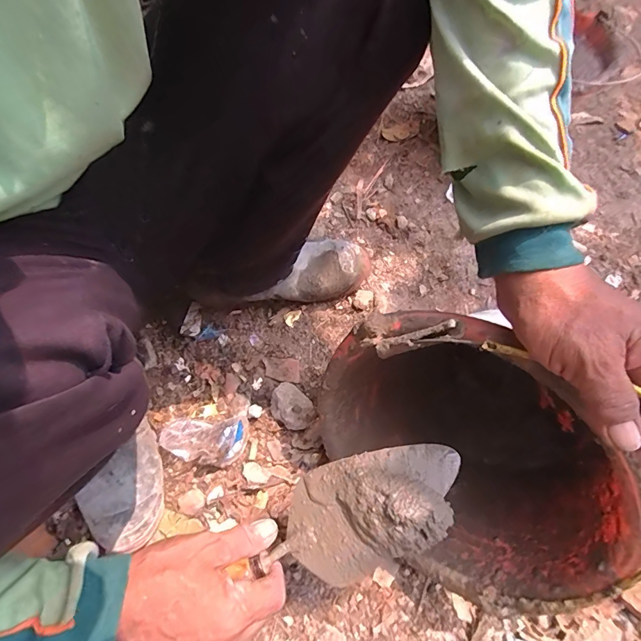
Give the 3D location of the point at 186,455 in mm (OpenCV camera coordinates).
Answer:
(-167, 169, 484)

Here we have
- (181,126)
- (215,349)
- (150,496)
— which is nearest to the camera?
(181,126)

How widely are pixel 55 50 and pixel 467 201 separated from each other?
9.94 inches

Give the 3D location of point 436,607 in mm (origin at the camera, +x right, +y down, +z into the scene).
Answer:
(128, 316, 427)

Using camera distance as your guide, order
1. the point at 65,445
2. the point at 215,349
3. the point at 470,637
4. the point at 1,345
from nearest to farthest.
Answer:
the point at 1,345
the point at 65,445
the point at 470,637
the point at 215,349

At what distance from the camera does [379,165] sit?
0.75 metres

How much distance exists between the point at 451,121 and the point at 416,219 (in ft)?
1.49

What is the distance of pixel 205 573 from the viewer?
0.27 metres

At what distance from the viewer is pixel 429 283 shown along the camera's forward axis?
629mm

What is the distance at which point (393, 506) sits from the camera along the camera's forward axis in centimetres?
29.5

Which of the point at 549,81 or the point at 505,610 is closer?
the point at 549,81

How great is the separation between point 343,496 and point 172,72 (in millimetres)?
355

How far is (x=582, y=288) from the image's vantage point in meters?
0.22

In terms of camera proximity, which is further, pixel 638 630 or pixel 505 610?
pixel 638 630

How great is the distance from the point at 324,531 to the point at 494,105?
0.34 meters

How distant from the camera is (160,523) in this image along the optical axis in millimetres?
478

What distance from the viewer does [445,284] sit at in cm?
63.0

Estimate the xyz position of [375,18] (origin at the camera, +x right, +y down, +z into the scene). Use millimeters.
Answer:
(33, -183, 234)

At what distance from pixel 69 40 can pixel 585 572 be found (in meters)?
0.47

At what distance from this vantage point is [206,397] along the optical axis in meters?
0.55

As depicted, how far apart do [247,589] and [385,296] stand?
0.43 meters

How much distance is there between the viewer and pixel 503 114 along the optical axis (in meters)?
0.22

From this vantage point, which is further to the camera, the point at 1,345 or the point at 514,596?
the point at 514,596
